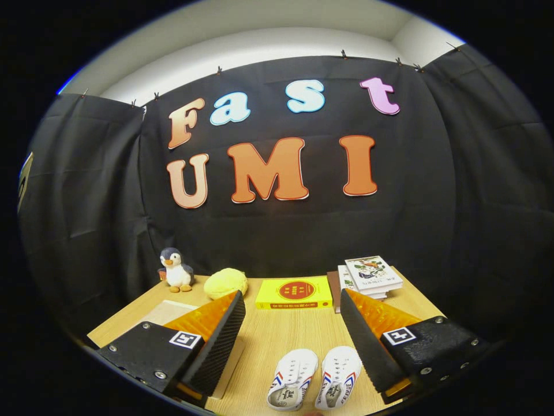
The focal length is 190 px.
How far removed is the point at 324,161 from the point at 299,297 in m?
0.645

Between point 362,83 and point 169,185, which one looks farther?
point 169,185

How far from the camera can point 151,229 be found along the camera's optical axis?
1.001 meters

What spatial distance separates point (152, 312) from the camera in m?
0.320

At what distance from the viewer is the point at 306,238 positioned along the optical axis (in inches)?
33.56

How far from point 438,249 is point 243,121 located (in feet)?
4.187

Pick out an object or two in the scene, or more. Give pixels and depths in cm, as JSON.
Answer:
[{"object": "bench", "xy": [284, 332], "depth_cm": 41.7}, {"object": "flat pale box", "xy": [169, 312], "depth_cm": 36.2}]

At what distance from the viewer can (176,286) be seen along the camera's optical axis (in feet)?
2.167

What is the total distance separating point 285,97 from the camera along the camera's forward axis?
2.626 feet

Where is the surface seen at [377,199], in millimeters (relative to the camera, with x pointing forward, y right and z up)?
(779, 454, 51)

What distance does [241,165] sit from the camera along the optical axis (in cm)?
87.3

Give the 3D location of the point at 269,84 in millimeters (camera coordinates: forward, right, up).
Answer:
(805, -54, 759)

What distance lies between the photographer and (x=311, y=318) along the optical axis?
469mm

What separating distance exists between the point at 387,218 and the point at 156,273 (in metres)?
1.377

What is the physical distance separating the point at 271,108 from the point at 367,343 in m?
0.995

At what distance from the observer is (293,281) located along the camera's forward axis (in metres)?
0.666

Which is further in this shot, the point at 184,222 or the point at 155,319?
the point at 184,222
